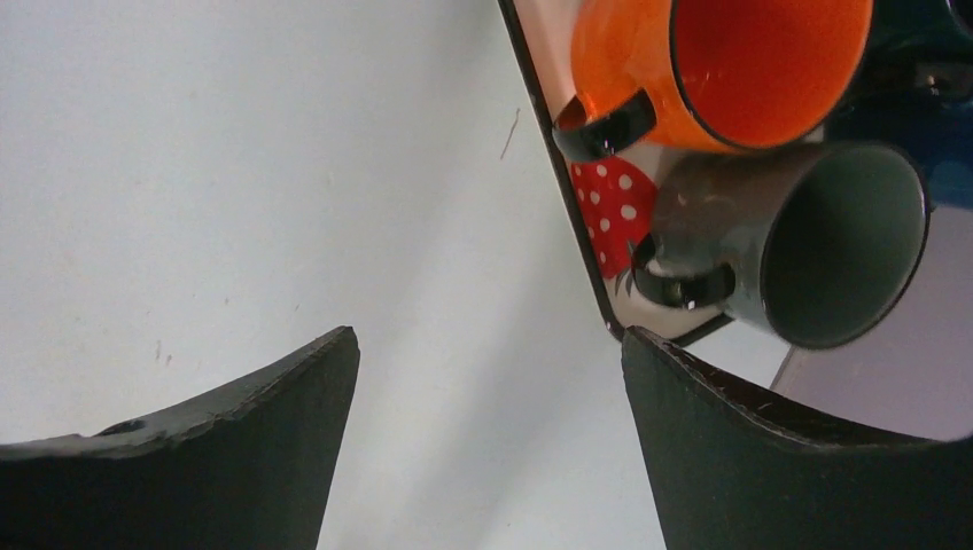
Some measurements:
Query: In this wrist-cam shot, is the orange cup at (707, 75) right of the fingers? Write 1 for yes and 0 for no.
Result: 1
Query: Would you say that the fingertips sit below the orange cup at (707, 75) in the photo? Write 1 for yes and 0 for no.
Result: 1
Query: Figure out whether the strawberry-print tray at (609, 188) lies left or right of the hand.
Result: right
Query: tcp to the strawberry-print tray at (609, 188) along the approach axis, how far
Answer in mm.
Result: 121 millimeters
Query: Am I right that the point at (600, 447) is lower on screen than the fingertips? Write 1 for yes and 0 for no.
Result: 1
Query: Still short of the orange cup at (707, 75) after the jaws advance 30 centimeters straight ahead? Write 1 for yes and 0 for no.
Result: 0
